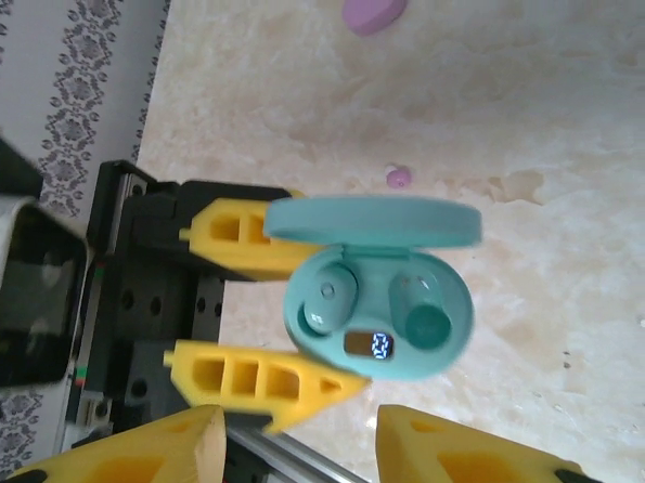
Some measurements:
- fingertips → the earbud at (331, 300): 4.6cm
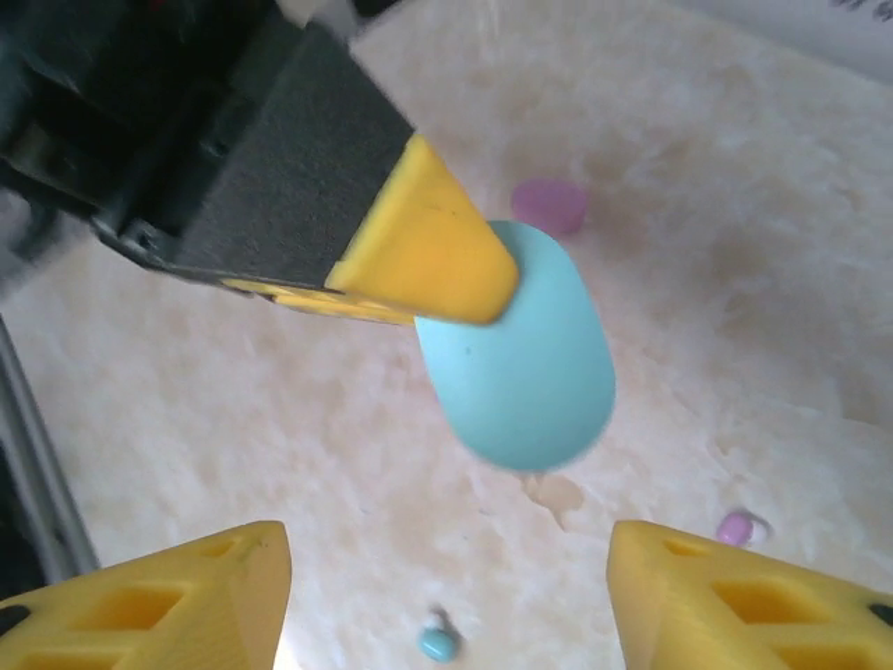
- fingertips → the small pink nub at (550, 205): 37.1cm
